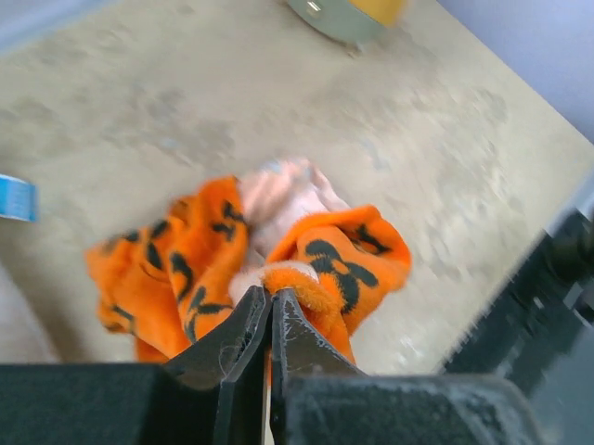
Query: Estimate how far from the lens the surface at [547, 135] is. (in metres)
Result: 0.686
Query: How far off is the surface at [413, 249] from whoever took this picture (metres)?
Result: 0.561
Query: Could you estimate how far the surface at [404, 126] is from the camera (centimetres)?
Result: 62.9
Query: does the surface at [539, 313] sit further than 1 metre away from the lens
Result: no
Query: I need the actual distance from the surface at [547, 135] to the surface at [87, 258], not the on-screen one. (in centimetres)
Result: 73.1
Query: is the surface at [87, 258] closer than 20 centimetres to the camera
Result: no
